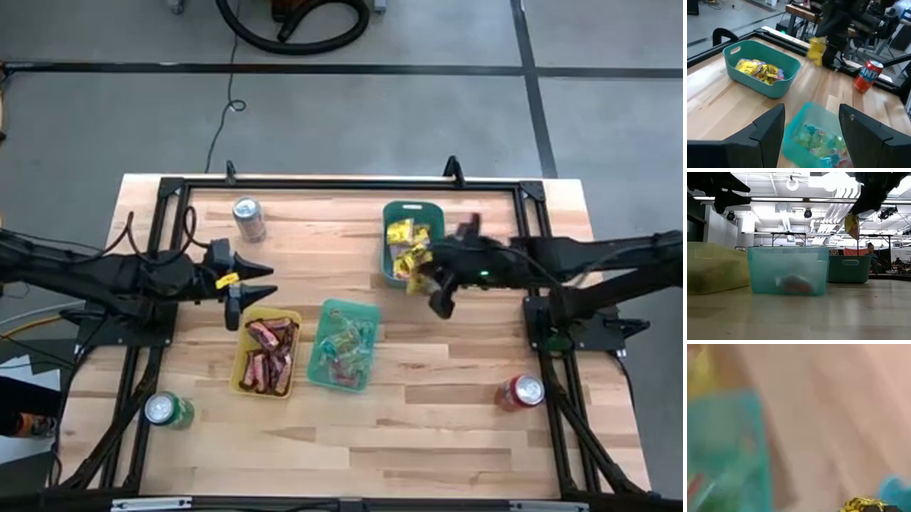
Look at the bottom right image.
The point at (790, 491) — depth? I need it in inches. Approximately 12.9 inches
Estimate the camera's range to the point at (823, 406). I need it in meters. Approximately 0.379 meters
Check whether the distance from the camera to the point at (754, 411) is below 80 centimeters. Yes
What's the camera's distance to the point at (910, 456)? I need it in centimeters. Approximately 33.5 centimeters
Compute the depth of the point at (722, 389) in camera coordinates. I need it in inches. Approximately 16.0 inches
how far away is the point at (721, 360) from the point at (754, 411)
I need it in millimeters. Approximately 139 millimeters
